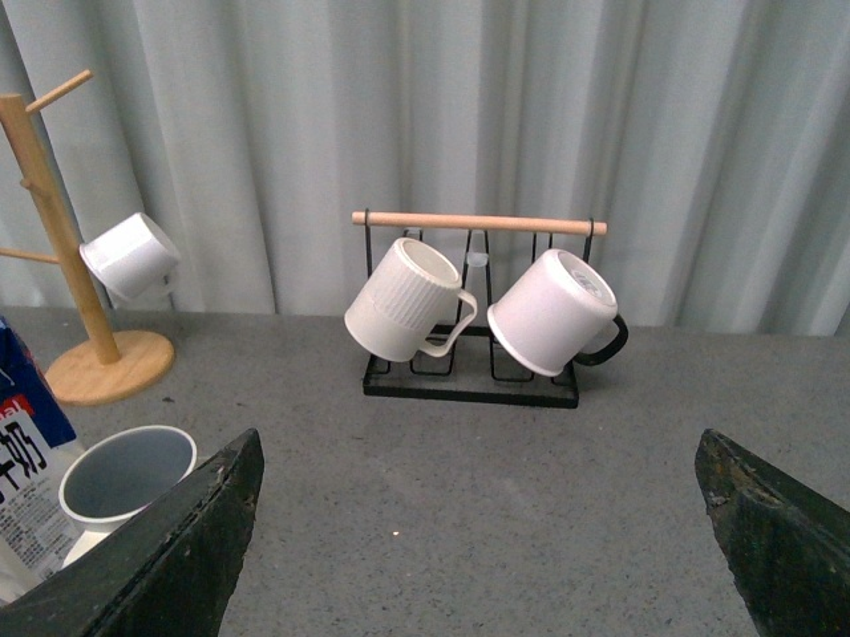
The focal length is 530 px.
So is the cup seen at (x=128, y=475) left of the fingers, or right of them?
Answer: Left
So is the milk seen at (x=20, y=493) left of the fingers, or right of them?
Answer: Left
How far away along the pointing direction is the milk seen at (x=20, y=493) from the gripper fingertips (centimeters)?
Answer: 14.3cm
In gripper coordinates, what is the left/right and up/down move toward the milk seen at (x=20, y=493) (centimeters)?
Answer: Left by 25.0cm and down by 17.3cm
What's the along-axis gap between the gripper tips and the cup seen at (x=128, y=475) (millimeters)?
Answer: 189mm
